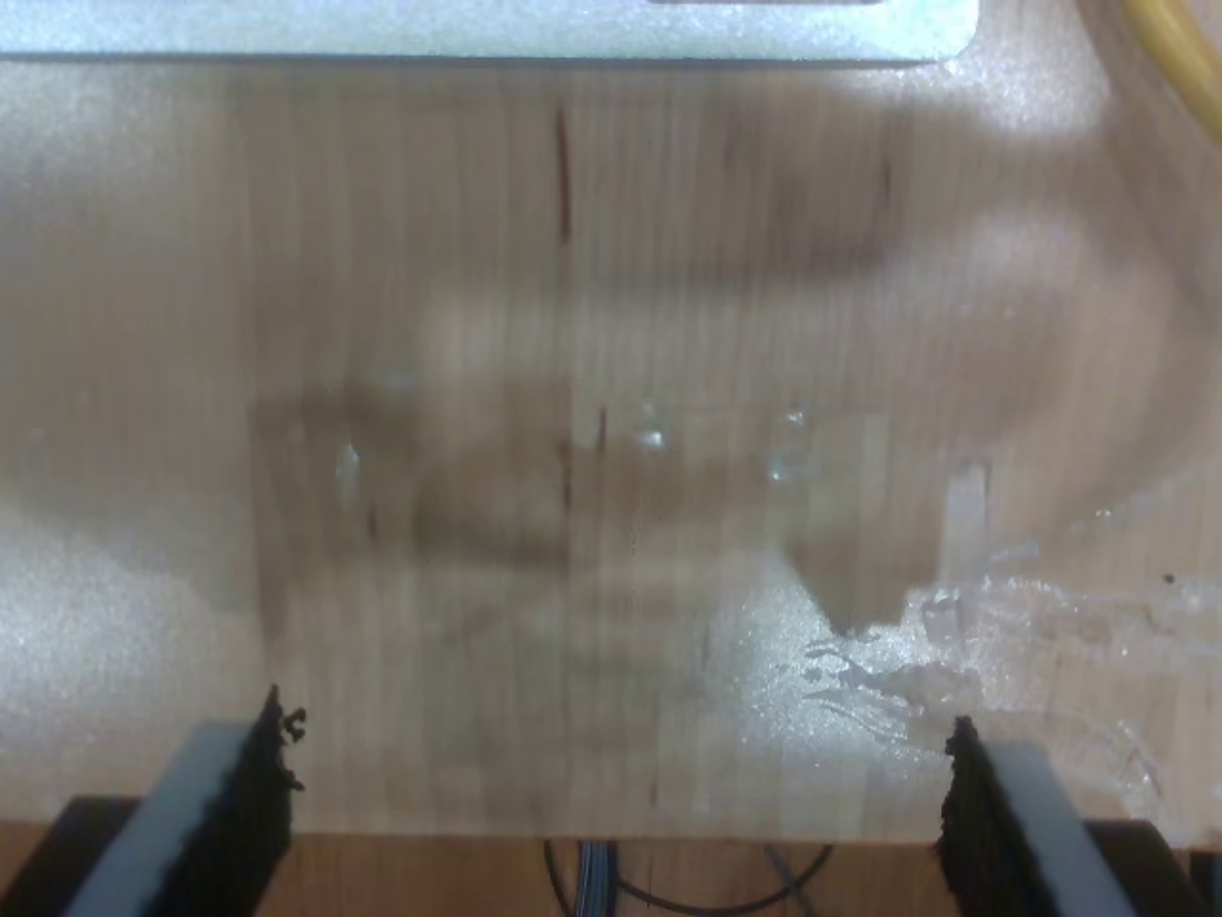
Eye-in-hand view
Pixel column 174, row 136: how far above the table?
about 0.000 m
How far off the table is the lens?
about 0.148 m
